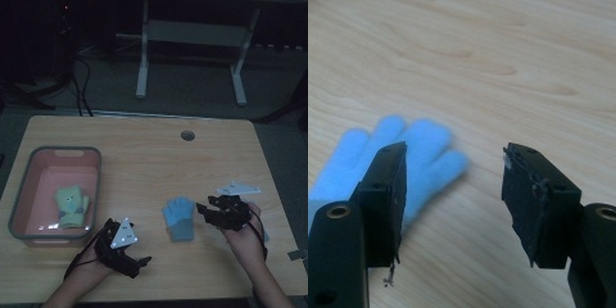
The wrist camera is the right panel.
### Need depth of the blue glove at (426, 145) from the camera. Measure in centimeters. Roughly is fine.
19 centimeters

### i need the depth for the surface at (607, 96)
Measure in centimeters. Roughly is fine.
23 centimeters

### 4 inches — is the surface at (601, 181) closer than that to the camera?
no

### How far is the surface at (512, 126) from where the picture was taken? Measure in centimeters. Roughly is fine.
21 centimeters

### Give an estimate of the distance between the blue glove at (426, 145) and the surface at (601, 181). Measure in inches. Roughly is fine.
5 inches

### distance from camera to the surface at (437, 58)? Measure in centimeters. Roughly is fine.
25 centimeters

